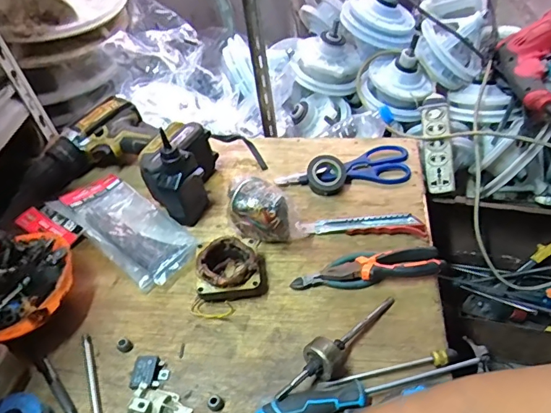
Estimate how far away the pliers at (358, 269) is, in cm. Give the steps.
Edge pixels: (290, 285), (443, 259)
Actual span across the view ≈ 20.0 cm
Apparent span = √((443 − 290)² + (285 − 259)²) = 155 px
Focal length ≈ 460 px
Depth = focal length × actual span ÷ apparent span = 460 × 20.0 ÷ 155 = 59.4 cm
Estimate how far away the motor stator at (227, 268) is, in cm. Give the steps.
Edge pixels: (196, 268), (266, 268)
Actual span across the view ≈ 8.7 cm
Apparent span = 266 − 196 = 70 px
Depth = focal length × actual span ÷ apparent span = 460 × 8.7 ÷ 70 = 57.2 cm
